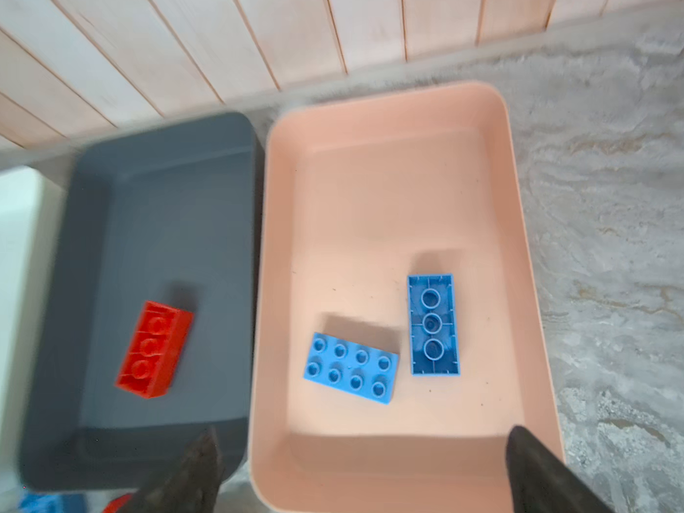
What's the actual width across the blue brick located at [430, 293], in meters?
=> Somewhere near 0.031 m.
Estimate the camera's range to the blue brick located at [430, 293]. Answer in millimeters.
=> Close to 234 mm.
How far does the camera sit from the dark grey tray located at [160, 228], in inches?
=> Close to 12.4 in.
